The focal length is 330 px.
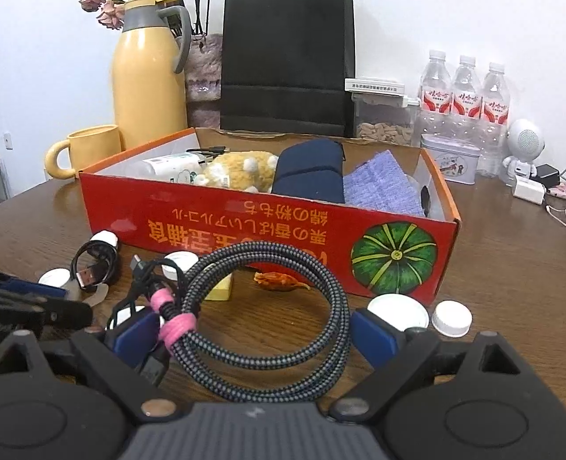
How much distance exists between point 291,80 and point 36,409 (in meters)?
0.61

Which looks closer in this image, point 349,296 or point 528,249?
point 349,296

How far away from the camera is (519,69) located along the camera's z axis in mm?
476

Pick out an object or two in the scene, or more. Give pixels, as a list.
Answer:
- braided cable (285,334)

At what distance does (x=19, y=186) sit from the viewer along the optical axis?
1280 millimetres

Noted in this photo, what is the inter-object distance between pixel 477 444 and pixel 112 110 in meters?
1.08

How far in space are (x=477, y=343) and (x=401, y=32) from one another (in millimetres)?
657

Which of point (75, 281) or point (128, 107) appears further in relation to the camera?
point (128, 107)

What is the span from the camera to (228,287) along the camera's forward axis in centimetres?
22.7

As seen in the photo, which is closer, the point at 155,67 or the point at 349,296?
the point at 349,296

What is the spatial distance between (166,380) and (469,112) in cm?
62.5

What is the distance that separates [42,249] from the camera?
0.28 meters

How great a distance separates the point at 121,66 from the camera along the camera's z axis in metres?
0.47

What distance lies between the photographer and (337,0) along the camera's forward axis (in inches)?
18.11

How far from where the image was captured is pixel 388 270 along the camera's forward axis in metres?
0.22

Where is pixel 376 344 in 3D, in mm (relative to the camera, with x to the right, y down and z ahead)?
(34, 41, 113)

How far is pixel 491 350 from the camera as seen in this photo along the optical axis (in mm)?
75

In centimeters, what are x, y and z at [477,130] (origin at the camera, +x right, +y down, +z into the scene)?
(37.2, -18.6, 52.7)
